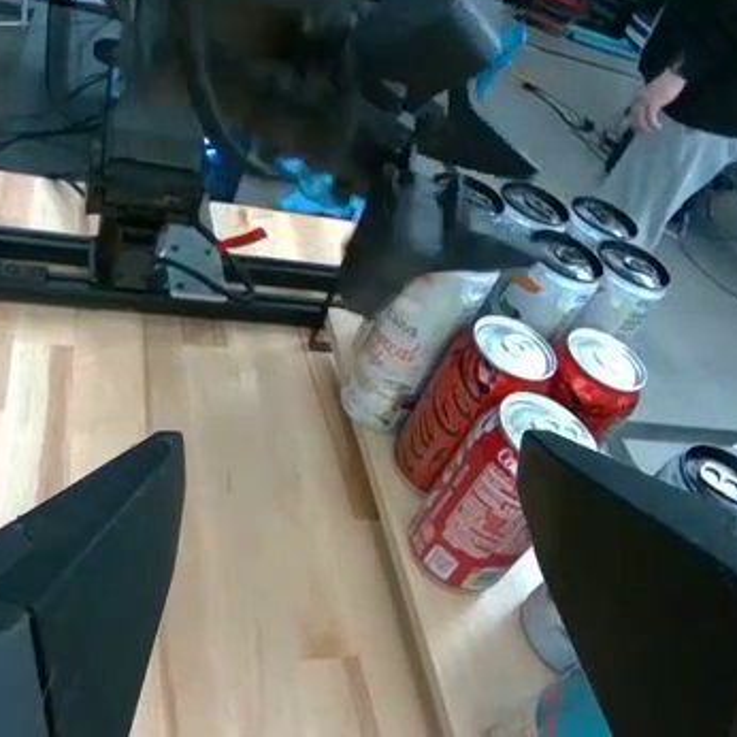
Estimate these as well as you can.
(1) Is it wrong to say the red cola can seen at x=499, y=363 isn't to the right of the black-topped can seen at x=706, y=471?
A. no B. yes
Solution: A
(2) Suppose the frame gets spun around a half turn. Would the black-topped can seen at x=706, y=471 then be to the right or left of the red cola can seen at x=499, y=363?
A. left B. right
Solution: A
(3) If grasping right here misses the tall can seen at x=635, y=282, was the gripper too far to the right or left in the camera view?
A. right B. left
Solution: B
